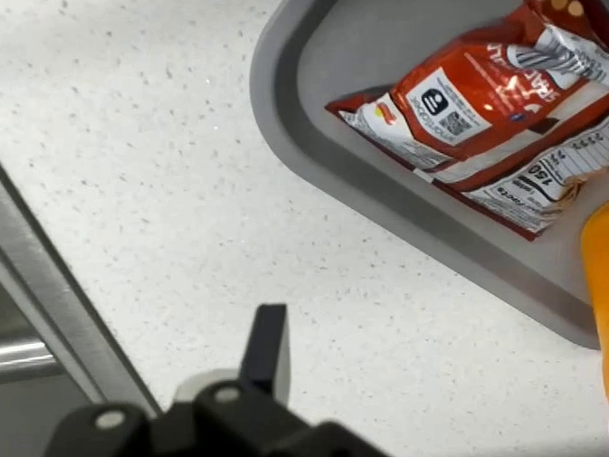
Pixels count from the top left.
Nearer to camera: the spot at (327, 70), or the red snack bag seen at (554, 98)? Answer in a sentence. Of the spot at (327, 70) and the red snack bag seen at (554, 98), the shallower in depth is the red snack bag seen at (554, 98).
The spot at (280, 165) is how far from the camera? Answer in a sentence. Looking through the camera, the spot at (280, 165) is about 35.3 cm away.
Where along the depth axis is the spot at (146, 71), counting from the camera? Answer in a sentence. The photo places the spot at (146, 71) at a depth of 32.8 cm.
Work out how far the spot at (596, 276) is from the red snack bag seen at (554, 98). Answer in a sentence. The distance separating the spot at (596, 276) and the red snack bag seen at (554, 98) is roughly 11.6 cm.
